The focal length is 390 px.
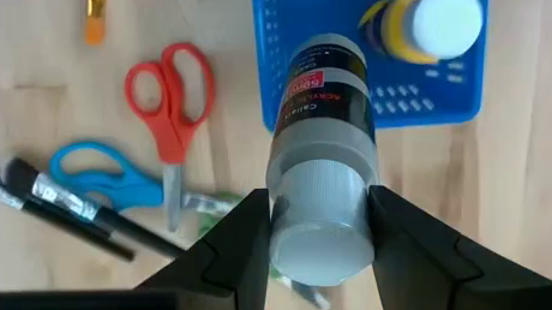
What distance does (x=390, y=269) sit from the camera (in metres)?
0.09

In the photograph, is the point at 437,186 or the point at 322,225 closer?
the point at 322,225

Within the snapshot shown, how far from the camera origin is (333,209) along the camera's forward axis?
0.304 feet

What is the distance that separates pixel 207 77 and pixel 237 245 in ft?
0.62

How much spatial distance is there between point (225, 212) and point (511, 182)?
0.20 meters

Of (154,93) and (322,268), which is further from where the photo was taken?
(154,93)

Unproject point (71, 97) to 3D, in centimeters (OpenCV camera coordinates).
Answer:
(-13.3, -3.7, 25.9)

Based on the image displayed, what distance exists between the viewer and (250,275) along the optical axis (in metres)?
0.07

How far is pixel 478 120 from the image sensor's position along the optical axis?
0.857 feet

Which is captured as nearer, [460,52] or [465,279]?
[465,279]

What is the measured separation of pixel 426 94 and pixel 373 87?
0.118 feet

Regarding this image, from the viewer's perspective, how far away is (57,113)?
0.26m

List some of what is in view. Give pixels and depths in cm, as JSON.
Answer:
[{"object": "dark label", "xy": [324, 106], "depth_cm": 12.1}]

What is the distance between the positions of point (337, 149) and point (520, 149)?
0.727ft

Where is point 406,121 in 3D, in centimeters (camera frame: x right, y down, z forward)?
(6.8, -1.7, 20.2)

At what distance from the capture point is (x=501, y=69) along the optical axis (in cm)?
25.1

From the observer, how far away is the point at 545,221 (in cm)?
28.4

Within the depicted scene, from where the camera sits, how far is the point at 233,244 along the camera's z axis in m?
0.07
